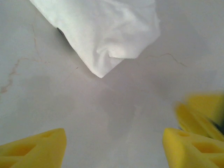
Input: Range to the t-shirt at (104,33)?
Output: The t-shirt at (104,33) sits about 17.3 cm away.
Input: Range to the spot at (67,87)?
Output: The spot at (67,87) sits about 19.5 cm away.
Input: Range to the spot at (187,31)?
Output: The spot at (187,31) sits about 32.6 cm away.
